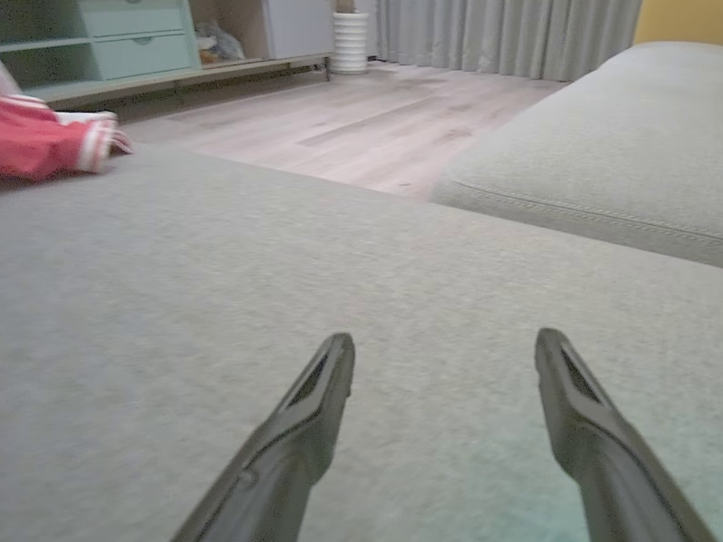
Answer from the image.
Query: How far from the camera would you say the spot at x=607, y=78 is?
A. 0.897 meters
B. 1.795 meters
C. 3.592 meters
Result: A
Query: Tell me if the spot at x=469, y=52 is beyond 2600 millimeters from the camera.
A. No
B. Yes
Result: B
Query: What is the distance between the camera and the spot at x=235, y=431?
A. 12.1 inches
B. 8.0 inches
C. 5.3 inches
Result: C
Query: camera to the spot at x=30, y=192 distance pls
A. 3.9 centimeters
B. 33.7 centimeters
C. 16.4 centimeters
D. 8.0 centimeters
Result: B
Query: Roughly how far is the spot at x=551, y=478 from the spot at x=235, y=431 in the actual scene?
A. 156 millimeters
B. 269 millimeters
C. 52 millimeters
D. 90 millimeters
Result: D
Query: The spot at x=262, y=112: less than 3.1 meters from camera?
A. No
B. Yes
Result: B
